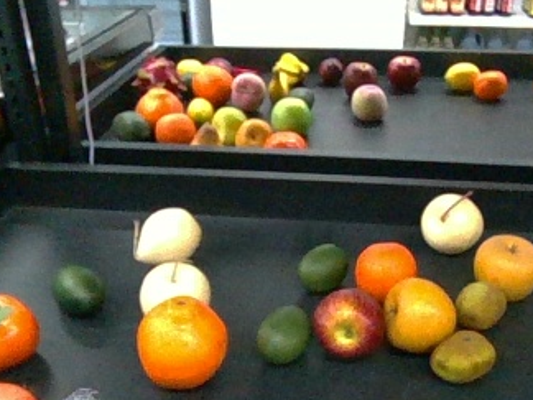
Against the deeper orange-yellow fruit seen at x=417, y=308, in depth from the camera, the lemon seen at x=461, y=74 is farther.
Vertical direction in the photo, the deeper orange-yellow fruit seen at x=417, y=308 to the lemon: up.
